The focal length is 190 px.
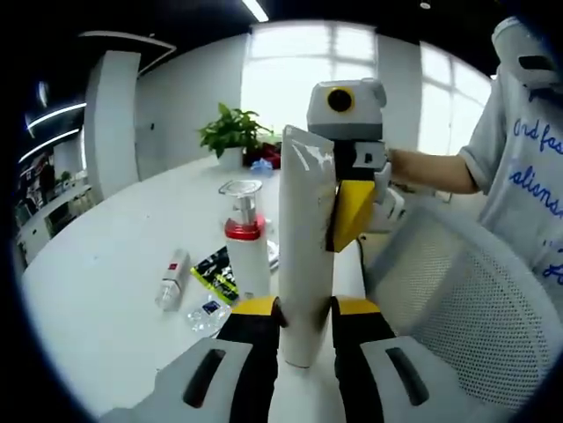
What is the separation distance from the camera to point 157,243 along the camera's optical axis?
1.094 ft

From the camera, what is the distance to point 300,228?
0.082 m

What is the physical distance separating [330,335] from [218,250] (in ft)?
0.825

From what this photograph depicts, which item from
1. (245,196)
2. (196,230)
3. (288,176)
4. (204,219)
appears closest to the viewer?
(288,176)

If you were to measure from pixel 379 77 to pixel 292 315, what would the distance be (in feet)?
8.304

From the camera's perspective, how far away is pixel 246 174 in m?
0.875

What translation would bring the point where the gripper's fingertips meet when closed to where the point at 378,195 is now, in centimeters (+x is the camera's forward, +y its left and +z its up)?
(0.8, -6.3, 6.7)

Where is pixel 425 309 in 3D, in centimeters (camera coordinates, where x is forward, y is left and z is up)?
(17.4, -15.9, -11.6)

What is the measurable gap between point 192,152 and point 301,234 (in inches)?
108.20

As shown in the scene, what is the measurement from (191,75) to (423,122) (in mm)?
3180

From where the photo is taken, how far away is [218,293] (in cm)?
24.3

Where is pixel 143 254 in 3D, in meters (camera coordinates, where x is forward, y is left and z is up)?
(0.293, 0.336, -0.080)

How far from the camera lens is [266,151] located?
958mm

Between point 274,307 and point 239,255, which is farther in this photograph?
point 239,255

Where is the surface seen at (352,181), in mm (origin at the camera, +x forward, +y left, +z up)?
(111, -33, 22)

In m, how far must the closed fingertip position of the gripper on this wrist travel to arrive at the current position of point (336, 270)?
0.199

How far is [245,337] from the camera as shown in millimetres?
64

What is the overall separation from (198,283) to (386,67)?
266.0 centimetres

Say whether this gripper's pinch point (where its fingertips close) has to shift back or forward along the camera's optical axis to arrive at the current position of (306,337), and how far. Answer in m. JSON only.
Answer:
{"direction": "back", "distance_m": 0.025}

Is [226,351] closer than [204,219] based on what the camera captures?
Yes

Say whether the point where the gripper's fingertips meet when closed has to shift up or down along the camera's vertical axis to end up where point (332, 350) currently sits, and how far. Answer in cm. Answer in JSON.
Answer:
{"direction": "down", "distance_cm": 10.6}

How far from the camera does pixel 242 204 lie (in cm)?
16.1

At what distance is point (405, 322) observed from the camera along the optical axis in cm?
19.1

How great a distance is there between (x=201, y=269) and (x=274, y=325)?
0.877 feet

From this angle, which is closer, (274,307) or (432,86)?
(274,307)

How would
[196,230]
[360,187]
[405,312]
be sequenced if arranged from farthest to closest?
[196,230]
[405,312]
[360,187]

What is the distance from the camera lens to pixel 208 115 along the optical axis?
198.1 cm
